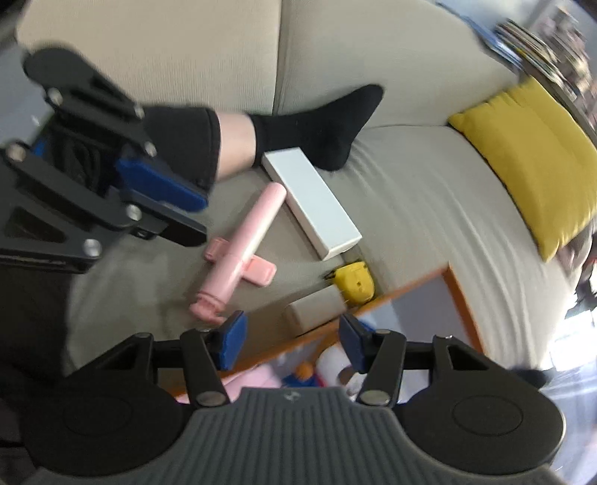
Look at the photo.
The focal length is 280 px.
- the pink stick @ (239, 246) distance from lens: 277 millimeters
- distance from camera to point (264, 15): 283 millimeters
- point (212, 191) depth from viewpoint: 337 millimeters
